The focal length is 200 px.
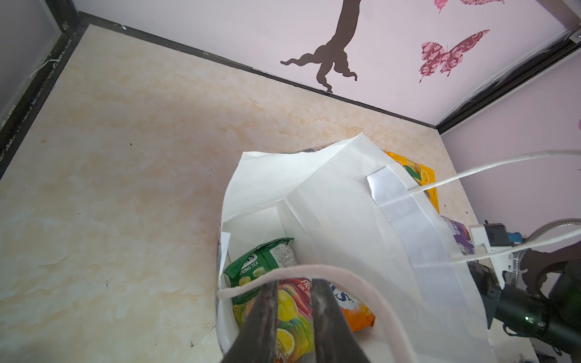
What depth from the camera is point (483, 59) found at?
0.640 meters

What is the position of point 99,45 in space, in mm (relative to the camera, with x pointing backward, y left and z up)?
(-402, 388, 236)

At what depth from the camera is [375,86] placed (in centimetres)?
68.4

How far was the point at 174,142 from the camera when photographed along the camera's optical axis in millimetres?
386

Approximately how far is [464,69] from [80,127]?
1004 millimetres

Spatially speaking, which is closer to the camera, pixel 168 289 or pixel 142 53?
pixel 168 289

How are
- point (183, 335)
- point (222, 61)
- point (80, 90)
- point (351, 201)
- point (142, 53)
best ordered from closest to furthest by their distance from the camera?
point (351, 201) < point (183, 335) < point (80, 90) < point (142, 53) < point (222, 61)

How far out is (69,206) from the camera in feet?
0.951

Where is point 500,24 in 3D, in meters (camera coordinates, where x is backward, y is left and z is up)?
(-0.547, -0.560, 0.376)

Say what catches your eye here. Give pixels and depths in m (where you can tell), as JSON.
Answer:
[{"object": "cord handle", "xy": [314, 270]}, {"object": "green packet", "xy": [261, 261], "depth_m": 0.317}]

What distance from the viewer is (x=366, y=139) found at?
192 millimetres

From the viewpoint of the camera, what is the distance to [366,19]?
0.509 m

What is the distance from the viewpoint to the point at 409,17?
0.515 meters

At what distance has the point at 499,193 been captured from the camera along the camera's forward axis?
2.257 feet

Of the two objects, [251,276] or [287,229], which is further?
[287,229]

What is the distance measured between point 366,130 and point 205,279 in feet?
1.841

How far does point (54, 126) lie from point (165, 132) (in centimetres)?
15.0

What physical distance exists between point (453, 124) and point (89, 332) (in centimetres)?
113.5
